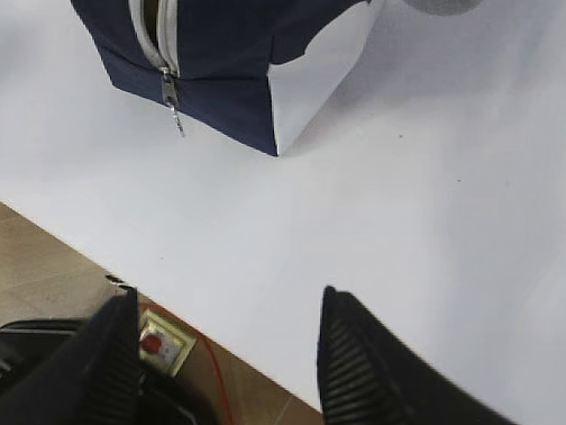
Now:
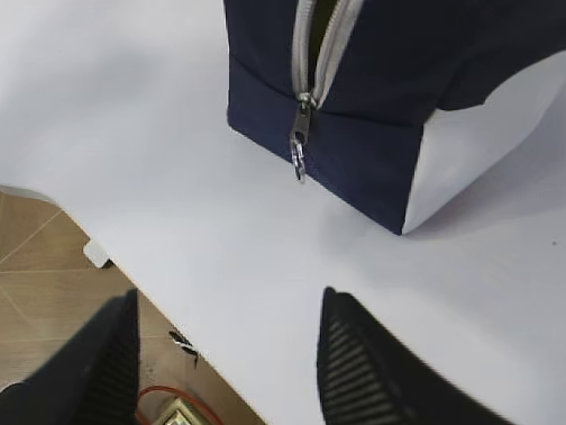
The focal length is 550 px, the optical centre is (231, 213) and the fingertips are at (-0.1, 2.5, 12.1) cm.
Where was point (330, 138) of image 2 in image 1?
[196, 96]
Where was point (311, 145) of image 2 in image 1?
[183, 103]
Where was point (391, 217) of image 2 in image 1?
[265, 146]
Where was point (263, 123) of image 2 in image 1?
[139, 87]
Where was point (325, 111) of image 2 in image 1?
[184, 79]
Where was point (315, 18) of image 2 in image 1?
[146, 8]
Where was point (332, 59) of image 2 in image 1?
[170, 42]
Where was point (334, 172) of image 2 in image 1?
[210, 120]
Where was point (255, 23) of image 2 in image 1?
[102, 17]
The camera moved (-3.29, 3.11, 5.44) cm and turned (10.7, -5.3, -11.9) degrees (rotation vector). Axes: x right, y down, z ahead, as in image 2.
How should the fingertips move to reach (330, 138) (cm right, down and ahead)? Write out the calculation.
In image 1: (196, 96)
Lens distortion: small
With the camera's turn undone = (196, 96) rotated by (-10.7, 5.3, 11.9) degrees = (261, 200)
Parallax in x = 261 - 330 = -69 px
Pixels from centre = 261 - 231 = 30 px
Depth = (focal length * move right - pixels from centre * move ahead) / parallax = (550 * (-3.29) - 30 * 5.44) / (-69) = (-1809.5 - 163.2) / (-69) = -1972.7 / (-69) = 28.6 cm
Right of the camera = (x - centre x) * depth / focal length = (330 - 231) * 28.6 / 550 = 5.1 cm
Down from the camera = (y - centre y) * depth / focal length = (138 - 213) * 28.6 / 550 = -3.9 cm
From the fingertips = (right, down, depth) - fingertips = (5.1, -3.9, 28.6) - (-0.1, 2.5, 12.1) = (5.2, -6.4, 16.5) cm
Between the fingers? no
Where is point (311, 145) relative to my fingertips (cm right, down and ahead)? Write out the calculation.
In image 1: (183, 103)
Lens distortion: small
With the camera's turn undone = (183, 103) rotated by (-10.7, 5.3, 11.9) degrees = (247, 205)
Parallax in x = 247 - 311 = -64 px
Pixels from centre = 247 - 231 = 16 px
Depth = (focal length * move right - pixels from centre * move ahead) / parallax = (550 * (-3.29) - 16 * 5.44) / (-64) = (-1809.5 - 87.04) / (-64) = -1896.54 / (-64) = 29.6 cm
Right of the camera = (x - centre x) * depth / focal length = (311 - 231) * 29.6 / 550 = 4.3 cm
Down from the camera = (y - centre y) * depth / focal length = (145 - 213) * 29.6 / 550 = -3.7 cm
From the fingertips = (right, down, depth) - fingertips = (4.3, -3.7, 29.6) - (-0.1, 2.5, 12.1) = (4.4, -6.2, 17.5) cm
Between the fingers? no
